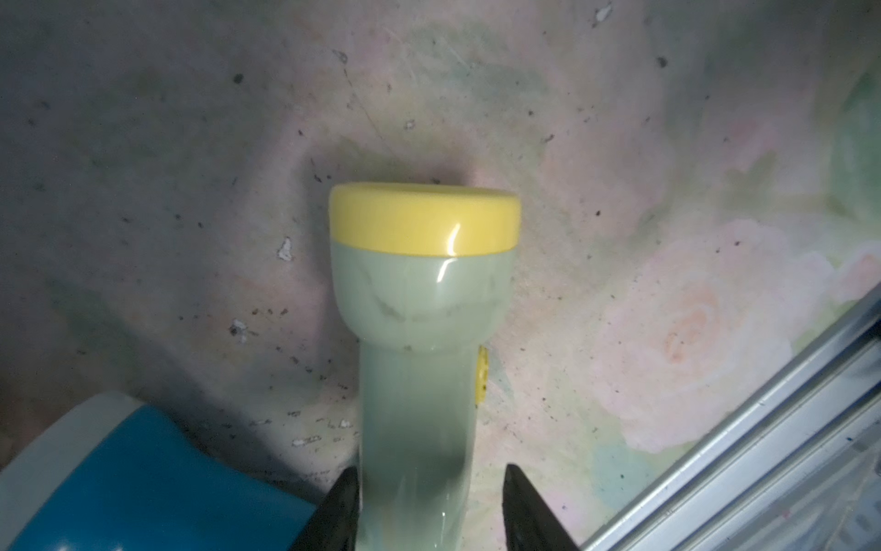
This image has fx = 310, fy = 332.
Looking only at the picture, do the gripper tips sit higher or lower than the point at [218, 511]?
In the picture, the gripper tips appear higher than the point at [218, 511].
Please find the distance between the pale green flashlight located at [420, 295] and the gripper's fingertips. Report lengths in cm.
The gap is 6.0 centimeters.
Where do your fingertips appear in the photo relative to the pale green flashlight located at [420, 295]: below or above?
The fingertips appear below the pale green flashlight located at [420, 295] in the photo.
